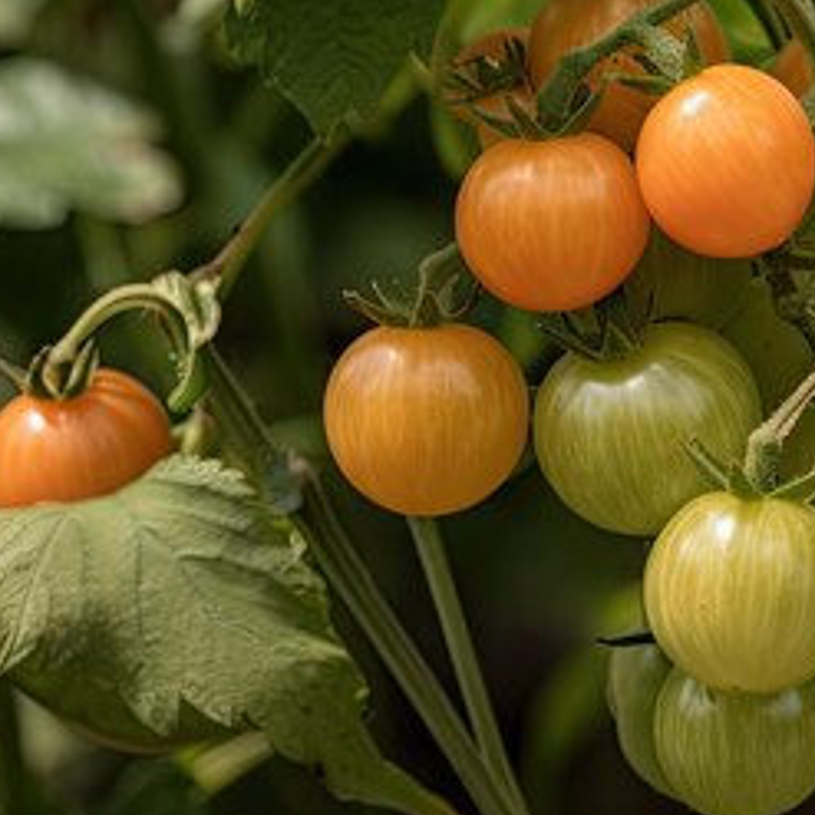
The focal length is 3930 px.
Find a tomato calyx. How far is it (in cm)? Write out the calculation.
Pixel: (420, 295)
Endpoints: (351, 308), (473, 278)
Span in the image = sqrt((473 - 351)**2 + (308 - 278)**2) = 126 px
Physical span ~ 1.7 cm
Distance from the camera = focal length * physical span / span in the image = 3930 * 1.7 / 126 = 53.0 cm
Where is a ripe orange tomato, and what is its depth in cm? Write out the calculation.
Pixel: (598, 21)
Endpoints: (529, 64), (717, 21)
Span in the image = sqrt((717 - 529)**2 + (64 - 21)**2) = 193 px
Physical span ~ 2.7 cm
Distance from the camera = focal length * physical span / span in the image = 3930 * 2.7 / 193 = 55.0 cm
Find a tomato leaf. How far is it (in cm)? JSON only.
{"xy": [179, 621], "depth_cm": 55.5}
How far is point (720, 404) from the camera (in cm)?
53.2
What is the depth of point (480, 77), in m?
0.554
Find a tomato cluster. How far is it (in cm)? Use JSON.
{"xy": [737, 358], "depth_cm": 54.4}
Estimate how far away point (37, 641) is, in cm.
55.0
